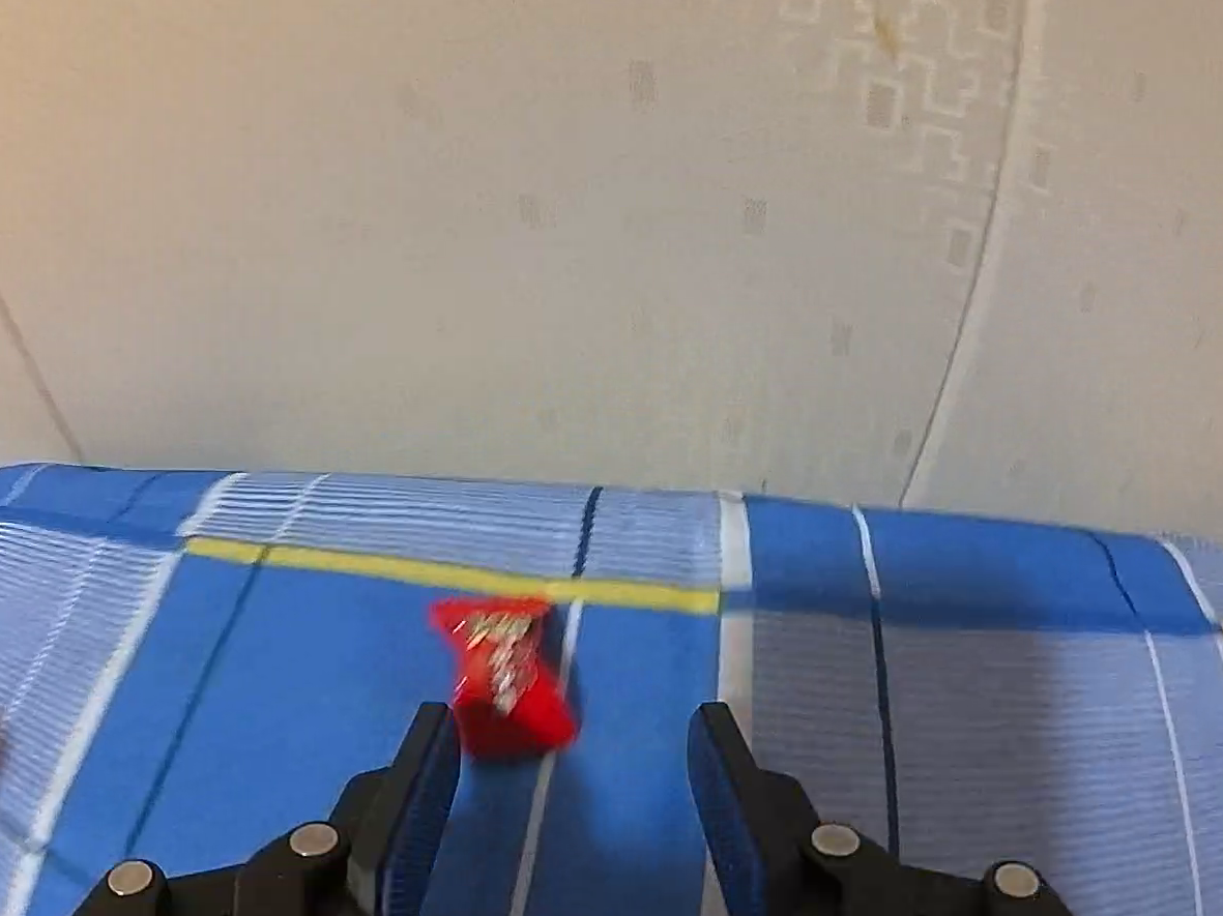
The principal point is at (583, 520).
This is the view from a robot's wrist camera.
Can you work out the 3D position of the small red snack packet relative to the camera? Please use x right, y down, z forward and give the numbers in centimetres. (-1.4, 2.8, 13.3)
